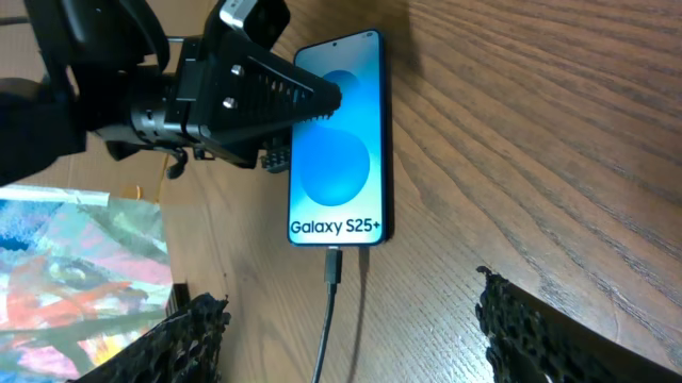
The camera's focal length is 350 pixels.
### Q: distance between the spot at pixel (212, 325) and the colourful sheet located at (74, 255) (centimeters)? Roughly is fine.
That's roughly 100 cm.

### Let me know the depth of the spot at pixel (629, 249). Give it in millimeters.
That's 128 mm.

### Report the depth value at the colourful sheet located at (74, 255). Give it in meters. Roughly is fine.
About 0.86 m.

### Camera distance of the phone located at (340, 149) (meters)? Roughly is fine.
Depth: 0.25 m.

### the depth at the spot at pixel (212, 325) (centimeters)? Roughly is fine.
Its depth is about 9 cm.

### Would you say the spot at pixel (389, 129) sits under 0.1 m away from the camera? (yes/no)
no

